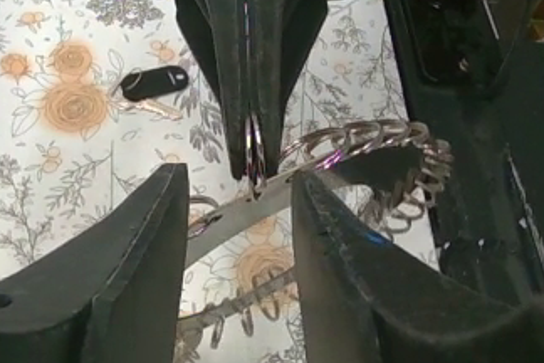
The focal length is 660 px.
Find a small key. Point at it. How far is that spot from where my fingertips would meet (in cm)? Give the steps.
Where the fingertips would meet: at (237, 181), depth ≈ 14.9 cm
Small key: at (143, 86), depth ≈ 45.9 cm
Forward = object depth − fingertip depth = 45.9 − 14.9 = 31.0 cm
Right of the fingertips ≈ -6.8 cm
Down from the fingertips ≈ -2.9 cm
Distance = √(forward² + right² + down²) = √(31.0² + (-6.8)² + (-2.9)²) = 31.9 cm
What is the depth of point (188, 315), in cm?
36.3
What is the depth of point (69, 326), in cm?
6.0
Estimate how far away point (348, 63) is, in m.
0.50
